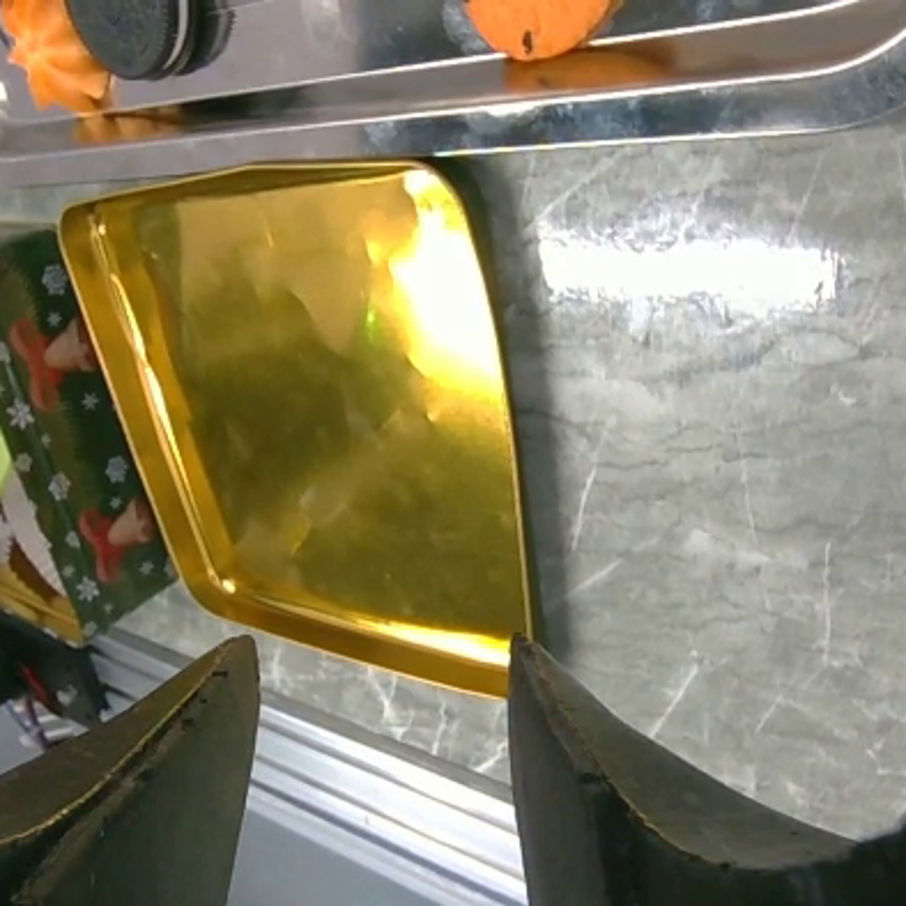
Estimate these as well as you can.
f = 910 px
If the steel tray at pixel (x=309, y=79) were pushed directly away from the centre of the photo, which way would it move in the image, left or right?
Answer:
left
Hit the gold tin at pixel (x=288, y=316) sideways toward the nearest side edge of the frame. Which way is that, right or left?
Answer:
left
